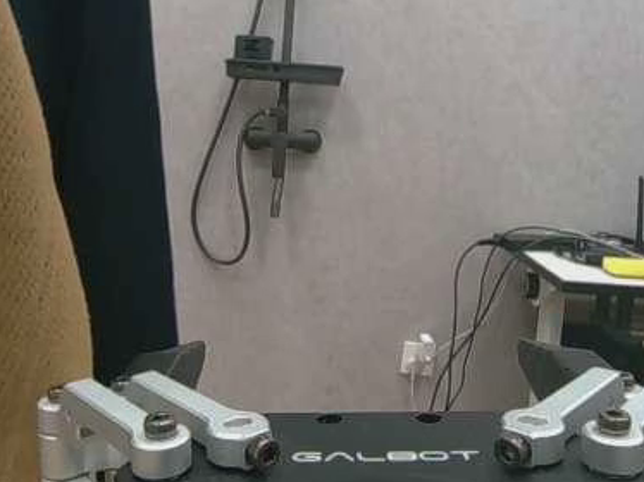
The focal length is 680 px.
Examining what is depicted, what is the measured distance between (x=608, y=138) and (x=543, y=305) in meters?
0.517

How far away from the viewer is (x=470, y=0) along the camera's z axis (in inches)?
66.20

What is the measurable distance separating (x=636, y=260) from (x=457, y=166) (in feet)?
1.753

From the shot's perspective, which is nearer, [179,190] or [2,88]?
[2,88]

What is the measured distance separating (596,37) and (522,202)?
0.462 metres

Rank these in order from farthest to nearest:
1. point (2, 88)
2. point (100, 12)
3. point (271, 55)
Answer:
point (271, 55), point (100, 12), point (2, 88)

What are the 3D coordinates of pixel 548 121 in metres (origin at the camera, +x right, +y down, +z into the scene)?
(0.587, -0.311, 1.736)

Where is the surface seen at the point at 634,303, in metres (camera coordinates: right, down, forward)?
(0.616, 0.123, 1.338)

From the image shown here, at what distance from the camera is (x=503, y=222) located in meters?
1.783

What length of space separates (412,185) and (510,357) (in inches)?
20.54

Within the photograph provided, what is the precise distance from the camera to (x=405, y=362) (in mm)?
1835

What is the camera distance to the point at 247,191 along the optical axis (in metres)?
1.764

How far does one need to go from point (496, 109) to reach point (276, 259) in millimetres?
693

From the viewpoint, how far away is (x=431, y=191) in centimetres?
176.8

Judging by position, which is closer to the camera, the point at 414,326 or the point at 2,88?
the point at 2,88

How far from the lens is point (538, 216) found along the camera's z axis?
1779 millimetres

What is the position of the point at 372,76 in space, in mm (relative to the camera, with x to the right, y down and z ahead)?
(130, -422, 1716)

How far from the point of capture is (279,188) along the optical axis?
1701mm

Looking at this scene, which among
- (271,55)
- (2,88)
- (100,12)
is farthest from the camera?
(271,55)

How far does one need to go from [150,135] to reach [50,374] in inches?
9.36

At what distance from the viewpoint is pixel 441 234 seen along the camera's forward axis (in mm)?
1788

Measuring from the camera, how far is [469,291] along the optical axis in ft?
5.871

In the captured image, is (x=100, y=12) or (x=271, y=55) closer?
(x=100, y=12)
